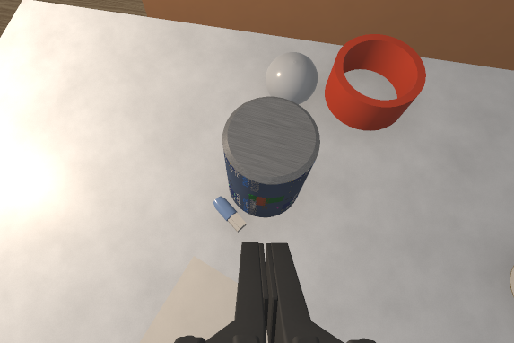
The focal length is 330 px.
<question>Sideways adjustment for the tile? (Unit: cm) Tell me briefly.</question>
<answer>Probably 5.7 cm left.</answer>
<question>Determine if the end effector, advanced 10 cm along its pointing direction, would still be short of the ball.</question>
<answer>Yes</answer>
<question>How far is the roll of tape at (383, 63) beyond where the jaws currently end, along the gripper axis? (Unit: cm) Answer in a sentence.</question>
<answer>The roll of tape is 29.3 cm ahead.</answer>
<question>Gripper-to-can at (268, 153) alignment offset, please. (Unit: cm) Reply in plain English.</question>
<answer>1.1 cm right and 0.6 cm up to line up with the can at (268, 153).</answer>
